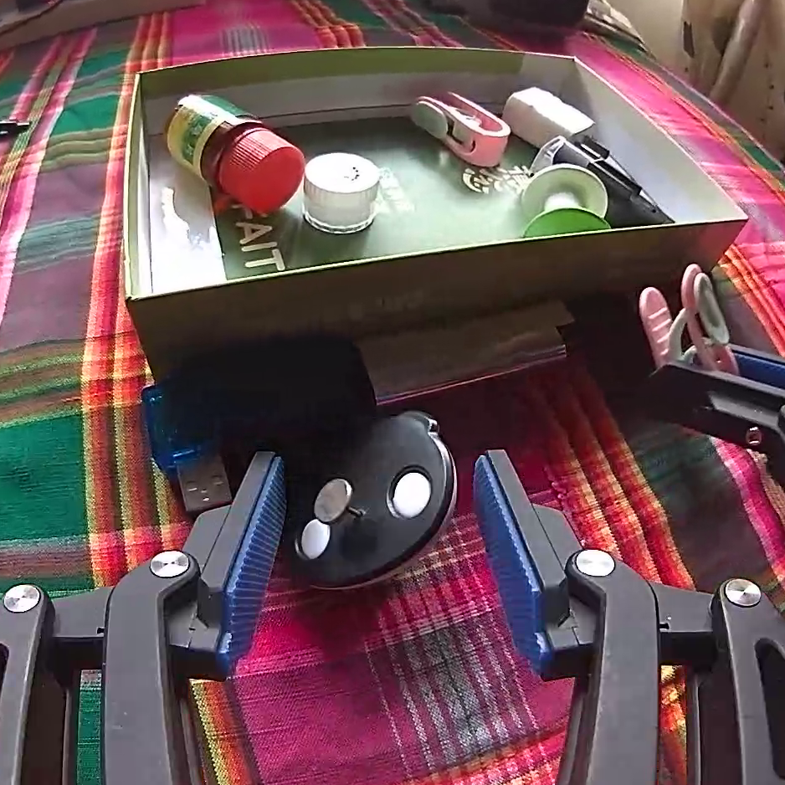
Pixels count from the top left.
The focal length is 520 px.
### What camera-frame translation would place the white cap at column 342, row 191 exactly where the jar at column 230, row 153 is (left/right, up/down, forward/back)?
4 cm to the left, then 1 cm up, then 0 cm back

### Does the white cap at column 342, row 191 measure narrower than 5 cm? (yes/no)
yes

